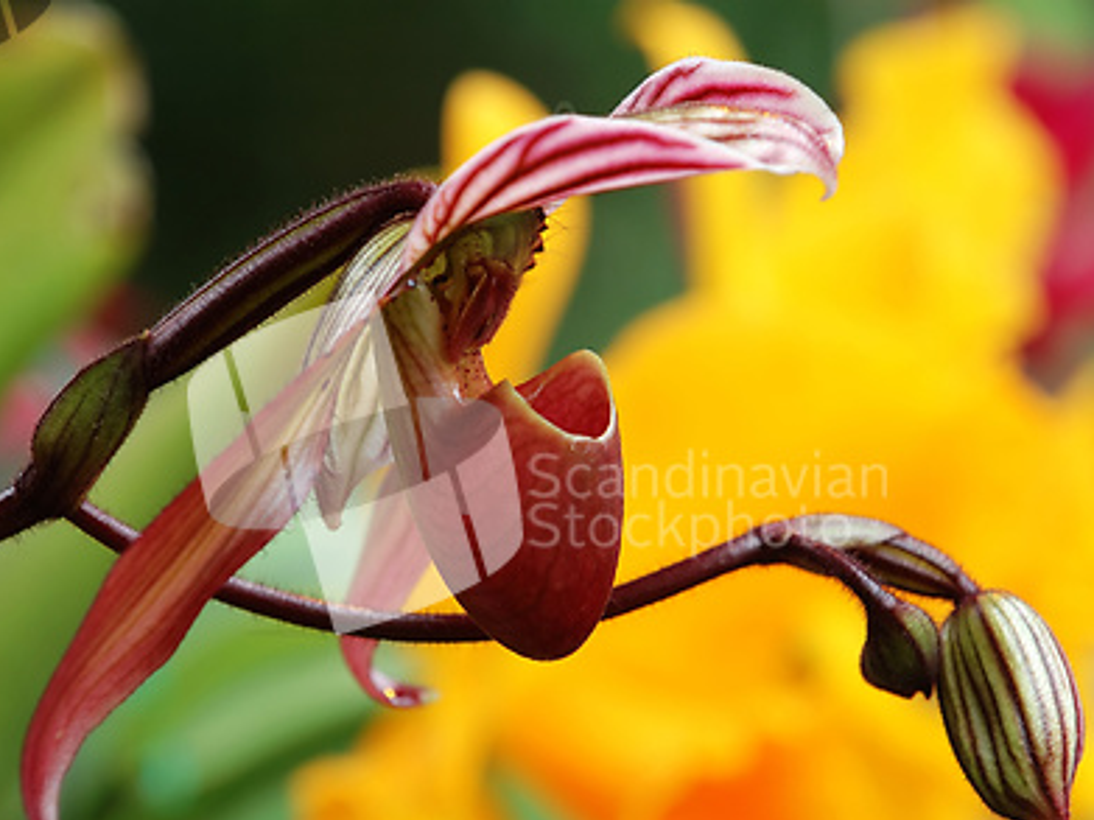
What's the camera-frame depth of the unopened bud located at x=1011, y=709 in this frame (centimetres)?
23.9
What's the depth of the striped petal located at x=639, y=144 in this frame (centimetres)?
21.2
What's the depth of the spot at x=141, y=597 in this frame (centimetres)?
23.7
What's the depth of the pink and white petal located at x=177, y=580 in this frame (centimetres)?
23.6
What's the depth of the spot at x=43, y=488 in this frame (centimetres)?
22.0
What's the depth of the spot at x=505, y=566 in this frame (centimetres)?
22.9
